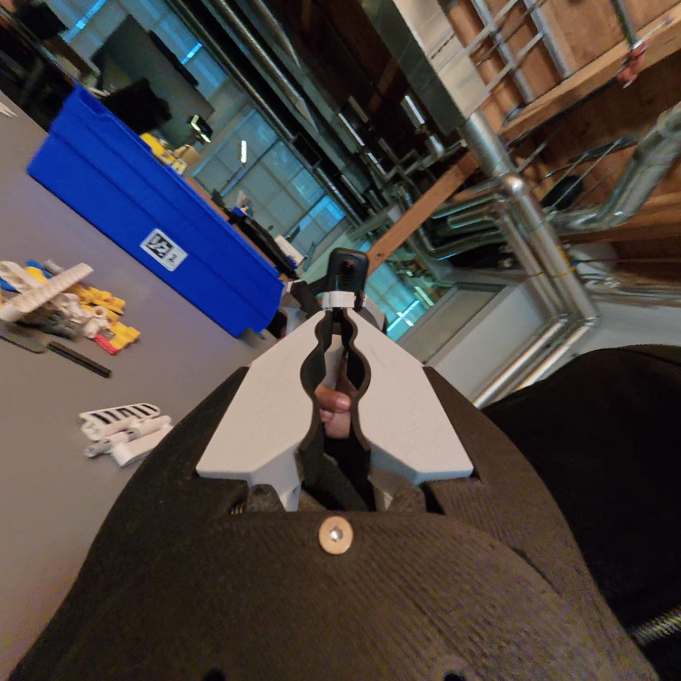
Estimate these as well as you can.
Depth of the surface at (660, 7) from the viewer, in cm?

The surface at (660, 7) sits about 167.4 centimeters away.

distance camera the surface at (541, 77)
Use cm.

238.5 centimeters, roughly.

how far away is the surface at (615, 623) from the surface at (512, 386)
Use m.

Looks like 3.184 meters.

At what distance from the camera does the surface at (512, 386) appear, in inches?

108.6 inches or so.

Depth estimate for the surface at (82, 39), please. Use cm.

Somewhere near 440.7 centimeters.

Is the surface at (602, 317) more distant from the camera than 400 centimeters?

no

